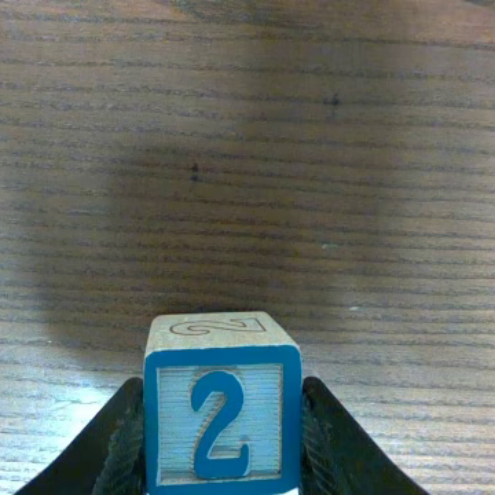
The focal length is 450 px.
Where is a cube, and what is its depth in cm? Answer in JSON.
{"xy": [222, 356], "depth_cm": 7.9}
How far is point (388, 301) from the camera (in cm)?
11.5
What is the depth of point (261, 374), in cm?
8.0
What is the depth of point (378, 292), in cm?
11.5
